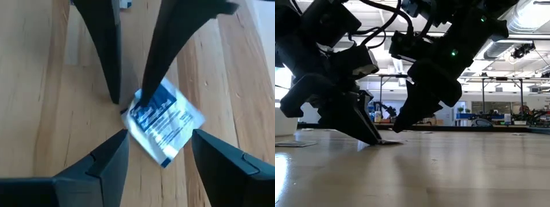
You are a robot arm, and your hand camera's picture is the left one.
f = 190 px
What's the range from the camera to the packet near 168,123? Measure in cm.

13.7 cm

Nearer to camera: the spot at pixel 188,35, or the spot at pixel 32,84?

The spot at pixel 188,35

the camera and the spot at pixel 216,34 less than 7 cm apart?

Nope

